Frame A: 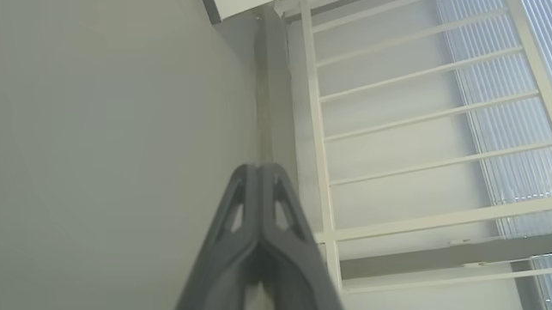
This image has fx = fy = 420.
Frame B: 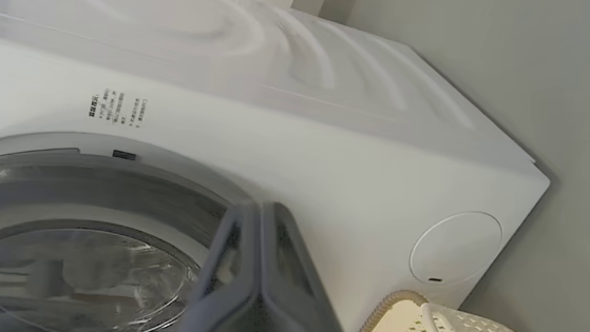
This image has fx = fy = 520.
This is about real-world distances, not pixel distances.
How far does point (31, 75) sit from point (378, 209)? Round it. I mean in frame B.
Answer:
About 1 foot apart.
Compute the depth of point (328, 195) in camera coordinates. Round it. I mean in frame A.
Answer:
5 feet or so.
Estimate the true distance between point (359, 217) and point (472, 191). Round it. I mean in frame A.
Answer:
Straight line: 1 foot.
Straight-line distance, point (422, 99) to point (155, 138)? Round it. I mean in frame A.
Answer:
That's roughly 3 feet.
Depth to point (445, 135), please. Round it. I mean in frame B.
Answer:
Somewhere near 2 feet.
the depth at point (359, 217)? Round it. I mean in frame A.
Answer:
Point (359, 217) sits about 5 feet away.
